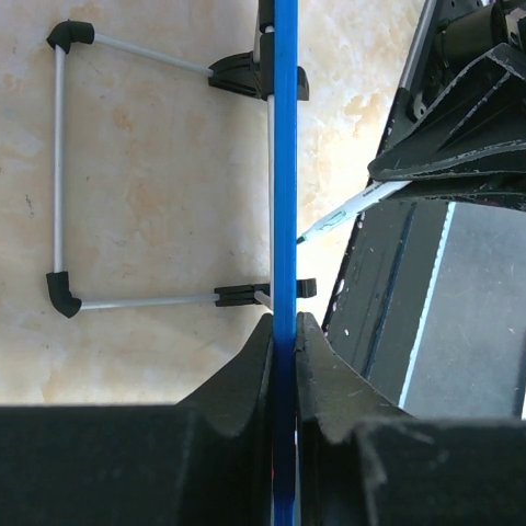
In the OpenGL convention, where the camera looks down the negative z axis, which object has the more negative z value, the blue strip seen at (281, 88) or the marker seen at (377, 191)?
the marker

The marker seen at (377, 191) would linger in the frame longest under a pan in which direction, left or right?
right

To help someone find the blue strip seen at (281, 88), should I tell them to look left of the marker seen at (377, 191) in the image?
yes

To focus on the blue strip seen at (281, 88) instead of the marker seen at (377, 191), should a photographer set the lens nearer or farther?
nearer

